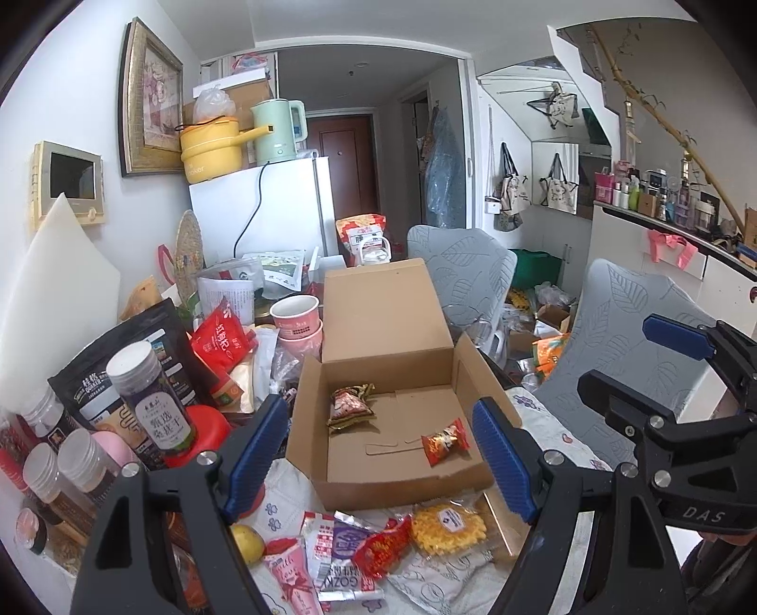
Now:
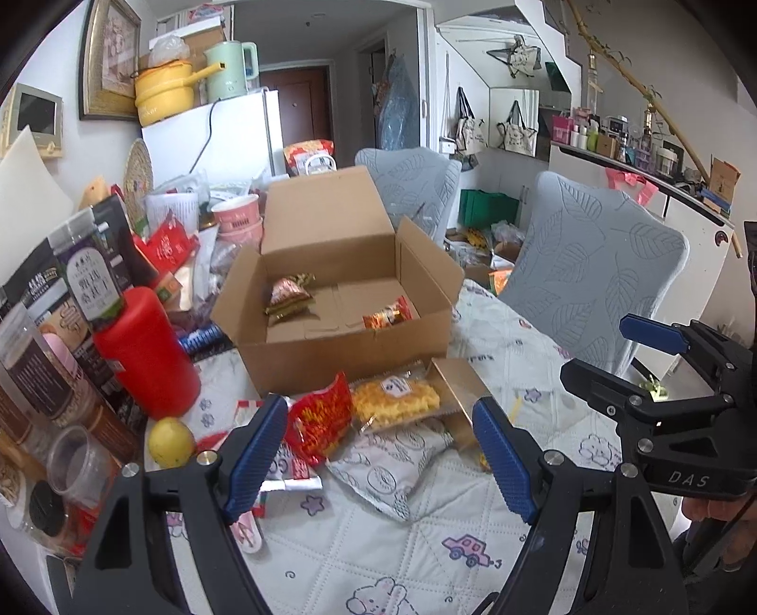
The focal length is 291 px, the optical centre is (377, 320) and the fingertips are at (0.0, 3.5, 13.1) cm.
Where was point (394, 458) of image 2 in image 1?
[444, 577]
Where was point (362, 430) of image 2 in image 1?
[419, 552]
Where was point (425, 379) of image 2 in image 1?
[475, 507]
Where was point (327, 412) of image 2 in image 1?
[392, 541]
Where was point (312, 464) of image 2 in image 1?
[376, 578]
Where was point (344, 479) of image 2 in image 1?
[401, 588]
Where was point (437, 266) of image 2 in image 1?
[493, 395]
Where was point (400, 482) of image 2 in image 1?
[447, 594]
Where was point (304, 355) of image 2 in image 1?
[372, 490]
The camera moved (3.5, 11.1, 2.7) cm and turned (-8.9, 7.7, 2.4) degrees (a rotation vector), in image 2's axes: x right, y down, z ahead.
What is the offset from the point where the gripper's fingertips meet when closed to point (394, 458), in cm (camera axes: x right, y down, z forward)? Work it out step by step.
In image 1: (444, 577)
Lens distortion: too large to triangulate
Depth ≈ 22.5 cm
Right of the camera ≈ 1.5 cm
Down from the camera ≈ 11.7 cm
Offset = (right, down, depth) − fingertips = (1.5, 11.7, 22.5) − (0.0, 3.5, 13.1) = (1.5, 8.2, 9.4) cm
Between the fingers? no
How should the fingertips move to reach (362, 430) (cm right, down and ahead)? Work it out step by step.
In image 1: (419, 552)
Lens distortion: too large to triangulate
Depth ≈ 23.3 cm
Right of the camera ≈ -1.3 cm
Down from the camera ≈ 9.3 cm
Offset = (right, down, depth) − fingertips = (-1.3, 9.3, 23.3) − (0.0, 3.5, 13.1) = (-1.3, 5.8, 10.2) cm
Between the fingers? no
